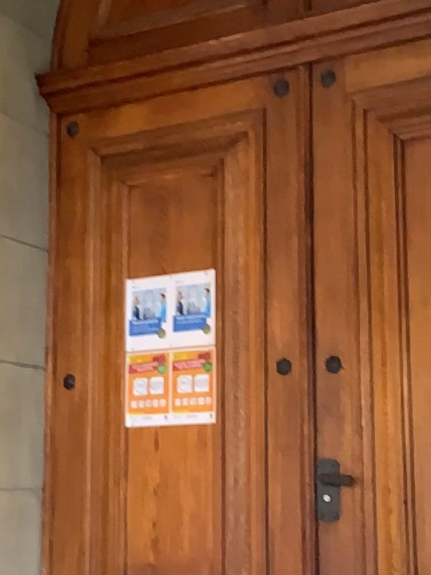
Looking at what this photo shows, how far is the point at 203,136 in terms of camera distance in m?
4.51

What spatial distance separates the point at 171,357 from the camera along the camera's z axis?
439cm

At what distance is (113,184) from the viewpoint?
15.4 feet

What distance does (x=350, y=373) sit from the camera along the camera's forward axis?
4028 mm

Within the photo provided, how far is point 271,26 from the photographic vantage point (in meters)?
4.41

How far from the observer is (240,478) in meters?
4.18

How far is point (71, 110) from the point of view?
483cm

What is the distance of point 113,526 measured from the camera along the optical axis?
4.40 meters

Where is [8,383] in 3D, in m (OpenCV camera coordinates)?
(-0.83, 0.39, 4.48)

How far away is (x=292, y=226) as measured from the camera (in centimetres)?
426
